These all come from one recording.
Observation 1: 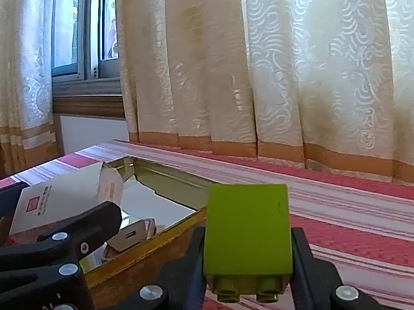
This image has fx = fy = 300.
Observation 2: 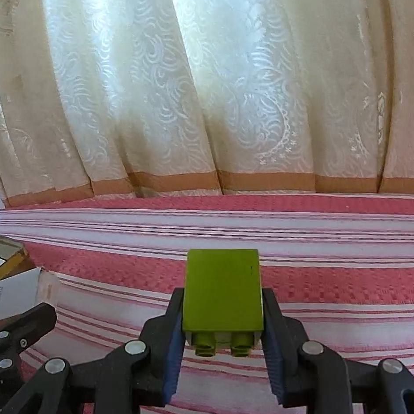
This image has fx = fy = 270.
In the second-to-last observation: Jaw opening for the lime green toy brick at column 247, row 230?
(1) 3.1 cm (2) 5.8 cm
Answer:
(1)
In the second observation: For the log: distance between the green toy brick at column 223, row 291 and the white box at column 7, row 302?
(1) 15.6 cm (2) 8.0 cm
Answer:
(1)
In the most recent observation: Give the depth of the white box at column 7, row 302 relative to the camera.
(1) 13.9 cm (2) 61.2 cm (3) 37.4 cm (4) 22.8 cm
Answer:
(1)
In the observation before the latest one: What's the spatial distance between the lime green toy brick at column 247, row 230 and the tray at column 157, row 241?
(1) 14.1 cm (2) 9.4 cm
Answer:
(1)
